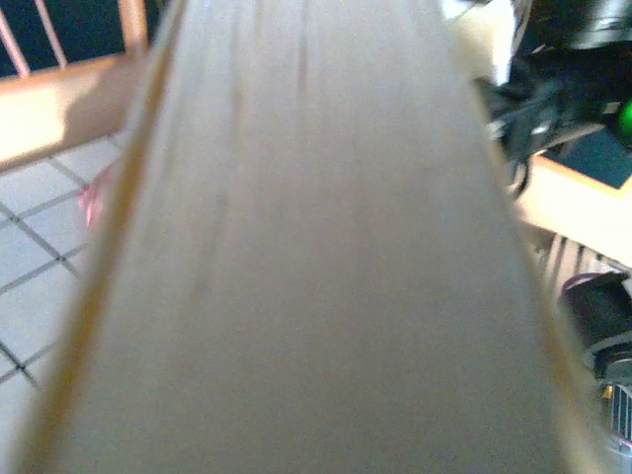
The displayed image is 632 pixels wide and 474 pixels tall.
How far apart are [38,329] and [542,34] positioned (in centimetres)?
50.0

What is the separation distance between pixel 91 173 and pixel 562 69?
0.61 metres

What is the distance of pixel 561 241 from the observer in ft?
2.23

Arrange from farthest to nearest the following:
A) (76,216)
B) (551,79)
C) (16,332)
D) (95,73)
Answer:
(95,73) > (76,216) > (16,332) > (551,79)

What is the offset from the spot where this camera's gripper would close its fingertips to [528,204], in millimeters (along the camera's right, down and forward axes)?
(383, -96, 601)

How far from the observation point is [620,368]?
364mm

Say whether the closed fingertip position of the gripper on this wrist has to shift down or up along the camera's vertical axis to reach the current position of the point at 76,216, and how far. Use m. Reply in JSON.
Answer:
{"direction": "up", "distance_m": 0.065}

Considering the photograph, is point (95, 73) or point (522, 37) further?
point (95, 73)

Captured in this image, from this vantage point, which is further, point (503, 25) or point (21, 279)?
point (21, 279)

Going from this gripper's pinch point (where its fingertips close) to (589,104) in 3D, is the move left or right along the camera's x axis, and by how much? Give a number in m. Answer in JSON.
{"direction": "right", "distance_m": 0.157}

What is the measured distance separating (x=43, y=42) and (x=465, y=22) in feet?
2.00

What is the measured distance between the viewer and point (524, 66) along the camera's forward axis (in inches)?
8.30

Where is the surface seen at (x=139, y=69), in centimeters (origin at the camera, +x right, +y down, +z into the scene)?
(-30.9, -30.1, 68.7)

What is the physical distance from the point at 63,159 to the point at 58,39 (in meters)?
0.17

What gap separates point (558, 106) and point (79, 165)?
2.076 feet

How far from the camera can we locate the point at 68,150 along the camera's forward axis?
0.62 meters

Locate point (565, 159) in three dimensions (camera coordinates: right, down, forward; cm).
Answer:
(40.7, -12.9, 62.7)

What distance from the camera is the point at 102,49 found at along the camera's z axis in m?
0.62

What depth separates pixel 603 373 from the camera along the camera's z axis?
371mm

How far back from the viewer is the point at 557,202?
26.17 inches

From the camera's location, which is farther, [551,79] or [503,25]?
[551,79]

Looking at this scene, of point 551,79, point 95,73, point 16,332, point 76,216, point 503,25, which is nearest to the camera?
point 503,25

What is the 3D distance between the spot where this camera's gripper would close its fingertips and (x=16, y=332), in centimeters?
43.6

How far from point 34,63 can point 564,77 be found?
652 mm

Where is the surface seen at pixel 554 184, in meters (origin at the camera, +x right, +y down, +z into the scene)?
(0.405, -0.093, 0.653)

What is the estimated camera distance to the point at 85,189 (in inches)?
22.22

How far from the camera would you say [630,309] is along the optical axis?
35.5cm
